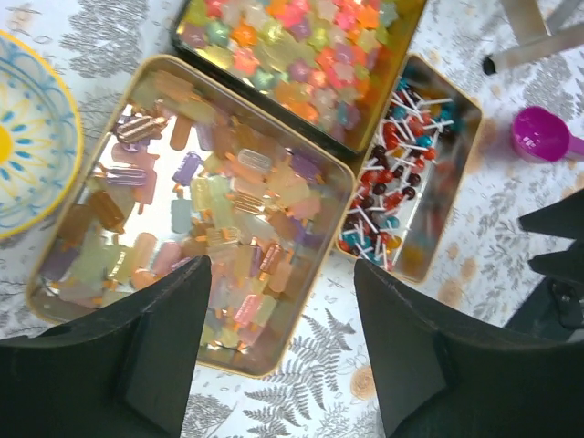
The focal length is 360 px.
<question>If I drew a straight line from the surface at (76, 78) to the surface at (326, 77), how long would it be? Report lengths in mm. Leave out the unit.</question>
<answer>201</answer>
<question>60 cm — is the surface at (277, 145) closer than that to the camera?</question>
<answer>Yes</answer>
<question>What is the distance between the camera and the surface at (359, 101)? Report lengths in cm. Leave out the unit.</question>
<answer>33.3</answer>
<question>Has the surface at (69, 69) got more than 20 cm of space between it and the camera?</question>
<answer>Yes</answer>
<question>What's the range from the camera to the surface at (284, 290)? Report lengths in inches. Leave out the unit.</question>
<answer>12.6</answer>
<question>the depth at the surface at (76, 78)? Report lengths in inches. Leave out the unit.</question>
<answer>10.0</answer>
